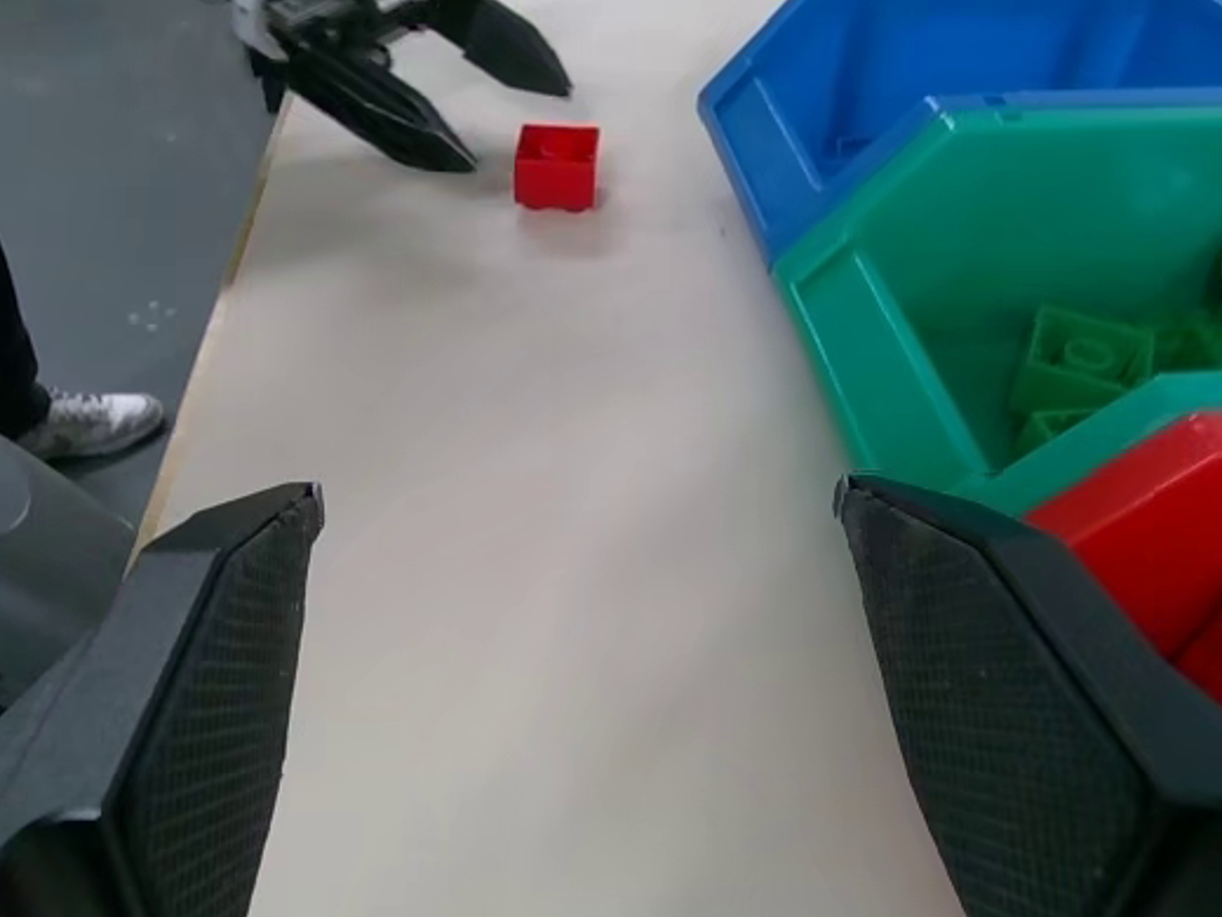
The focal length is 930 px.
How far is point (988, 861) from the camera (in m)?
0.07
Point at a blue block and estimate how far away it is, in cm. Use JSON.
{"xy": [873, 52], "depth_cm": 35.8}
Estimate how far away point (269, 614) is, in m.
0.08
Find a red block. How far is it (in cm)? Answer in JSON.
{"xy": [555, 154], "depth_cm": 37.2}
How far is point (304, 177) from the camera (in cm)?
39.4
